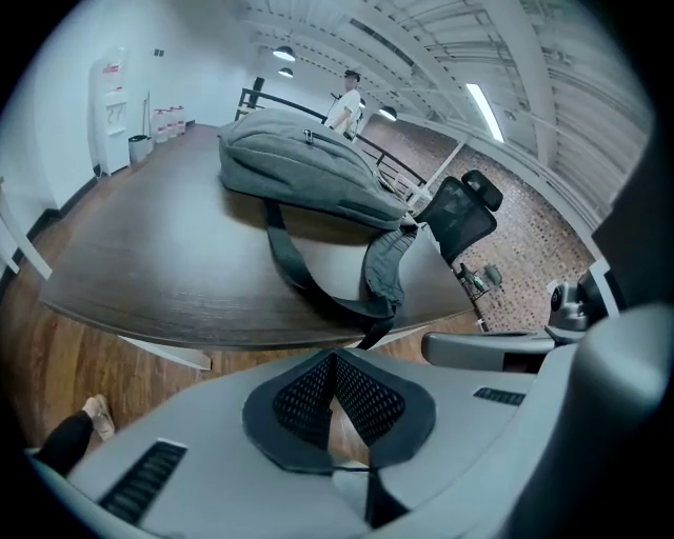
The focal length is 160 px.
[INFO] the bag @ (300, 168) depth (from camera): 19.9 cm
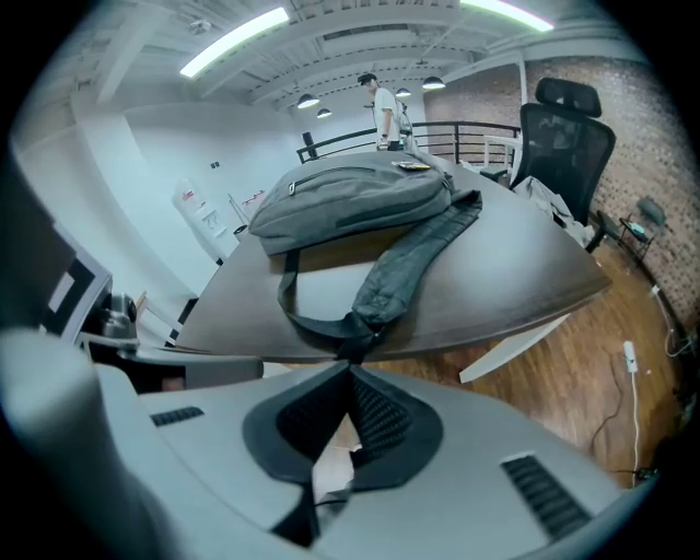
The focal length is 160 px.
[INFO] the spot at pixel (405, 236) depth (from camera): 25.4 cm
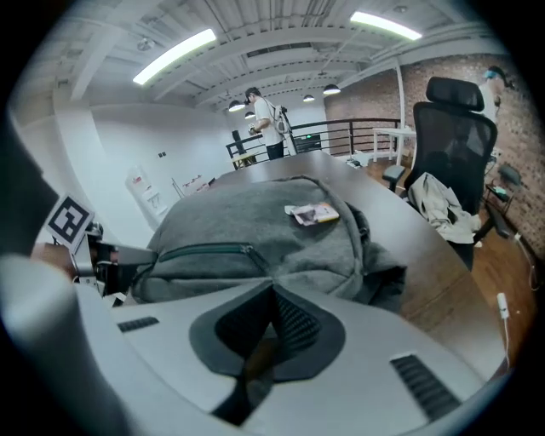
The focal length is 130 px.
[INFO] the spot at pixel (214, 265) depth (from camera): 13.2 cm
